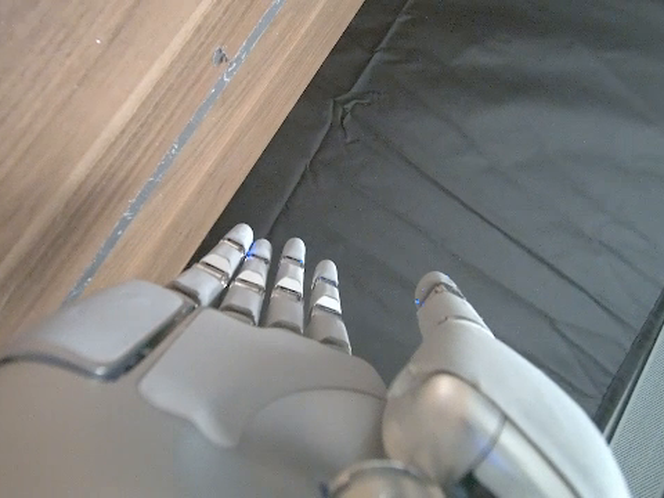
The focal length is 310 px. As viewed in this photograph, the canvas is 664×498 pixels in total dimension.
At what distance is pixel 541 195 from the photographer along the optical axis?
0.642 m

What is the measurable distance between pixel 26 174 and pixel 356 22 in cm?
59.8

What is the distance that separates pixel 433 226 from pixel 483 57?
0.319 meters

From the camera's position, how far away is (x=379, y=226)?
58.0cm

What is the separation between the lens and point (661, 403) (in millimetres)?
682

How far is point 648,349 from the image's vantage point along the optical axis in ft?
2.211

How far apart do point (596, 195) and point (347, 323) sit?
56.2 centimetres

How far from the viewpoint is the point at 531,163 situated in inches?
25.22

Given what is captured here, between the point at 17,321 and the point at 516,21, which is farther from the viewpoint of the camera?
the point at 516,21

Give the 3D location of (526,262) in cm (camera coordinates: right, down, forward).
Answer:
(38.0, 2.5, 63.3)

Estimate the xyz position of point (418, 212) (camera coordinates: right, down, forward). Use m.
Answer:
(0.161, -0.063, 0.595)

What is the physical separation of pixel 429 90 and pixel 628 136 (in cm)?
43.3

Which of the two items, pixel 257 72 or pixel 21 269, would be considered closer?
pixel 21 269

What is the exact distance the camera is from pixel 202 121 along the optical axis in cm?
28.0

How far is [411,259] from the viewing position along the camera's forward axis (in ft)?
1.936

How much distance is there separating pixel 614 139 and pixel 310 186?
0.631 metres

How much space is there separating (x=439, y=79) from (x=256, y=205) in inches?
16.19

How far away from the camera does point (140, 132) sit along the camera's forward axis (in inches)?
8.21

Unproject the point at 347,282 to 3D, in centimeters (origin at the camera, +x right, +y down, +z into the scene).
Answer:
(2.7, 5.8, 56.6)

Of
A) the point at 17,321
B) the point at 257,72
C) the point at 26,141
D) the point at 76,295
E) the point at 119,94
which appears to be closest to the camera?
the point at 26,141

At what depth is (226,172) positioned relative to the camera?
16.54 inches

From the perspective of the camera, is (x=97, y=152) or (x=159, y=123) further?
(x=159, y=123)

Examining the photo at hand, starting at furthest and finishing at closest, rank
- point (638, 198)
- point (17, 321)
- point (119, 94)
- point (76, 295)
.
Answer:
point (638, 198)
point (76, 295)
point (17, 321)
point (119, 94)
